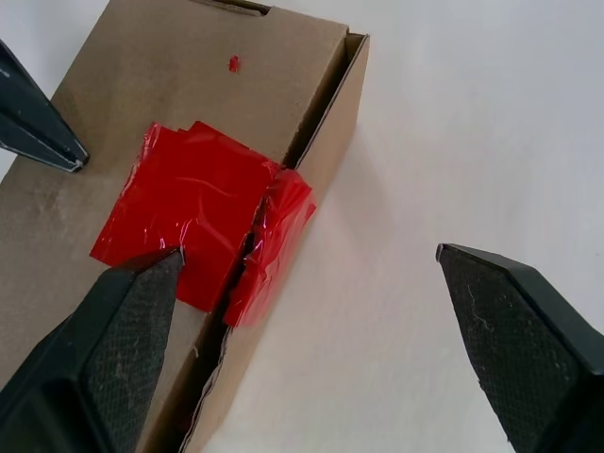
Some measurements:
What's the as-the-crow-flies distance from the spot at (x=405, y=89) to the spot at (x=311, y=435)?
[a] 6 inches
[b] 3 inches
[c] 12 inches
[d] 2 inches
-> a
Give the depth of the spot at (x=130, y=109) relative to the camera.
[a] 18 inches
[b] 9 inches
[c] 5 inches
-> c
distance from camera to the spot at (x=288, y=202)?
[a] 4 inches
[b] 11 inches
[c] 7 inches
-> a
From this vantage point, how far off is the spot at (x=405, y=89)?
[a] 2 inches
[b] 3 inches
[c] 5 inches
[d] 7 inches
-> d
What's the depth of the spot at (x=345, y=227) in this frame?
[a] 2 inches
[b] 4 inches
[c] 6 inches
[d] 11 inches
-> c
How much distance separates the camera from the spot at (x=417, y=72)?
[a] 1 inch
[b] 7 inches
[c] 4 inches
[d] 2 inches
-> b
